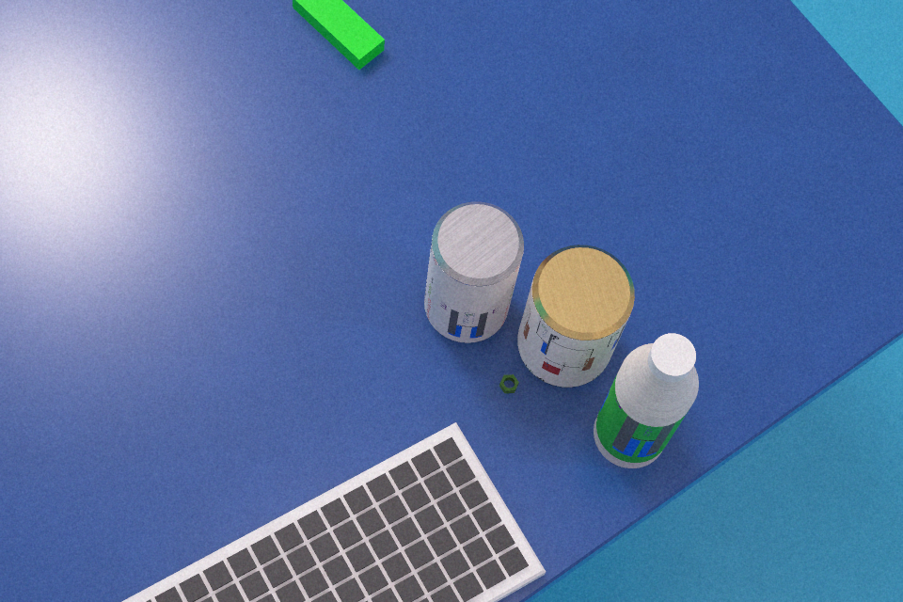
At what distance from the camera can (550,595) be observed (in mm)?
1861

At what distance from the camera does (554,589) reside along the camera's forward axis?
1.865 metres

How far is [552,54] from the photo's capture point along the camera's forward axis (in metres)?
1.322

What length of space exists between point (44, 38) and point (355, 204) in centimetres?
29.7

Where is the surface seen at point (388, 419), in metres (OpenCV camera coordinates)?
(-0.048, 0.090, 1.191)

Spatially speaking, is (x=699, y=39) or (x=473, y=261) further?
(x=699, y=39)

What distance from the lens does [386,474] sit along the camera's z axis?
116.0 cm

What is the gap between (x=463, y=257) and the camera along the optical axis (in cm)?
111.2

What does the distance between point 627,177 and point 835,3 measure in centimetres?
105.3

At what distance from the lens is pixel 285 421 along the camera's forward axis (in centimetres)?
118.5

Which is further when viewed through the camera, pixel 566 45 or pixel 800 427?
pixel 800 427

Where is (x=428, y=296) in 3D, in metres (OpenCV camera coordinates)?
(-0.017, -0.003, 1.188)

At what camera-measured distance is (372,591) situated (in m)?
1.123

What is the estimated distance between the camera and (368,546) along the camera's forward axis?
1.139 m

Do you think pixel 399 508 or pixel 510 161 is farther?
pixel 510 161

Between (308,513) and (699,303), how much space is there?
351 millimetres

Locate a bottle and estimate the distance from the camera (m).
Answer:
[647,402], 1.069 m

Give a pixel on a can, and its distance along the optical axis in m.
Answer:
[575, 315], 1.114 m

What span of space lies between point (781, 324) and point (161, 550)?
0.508m
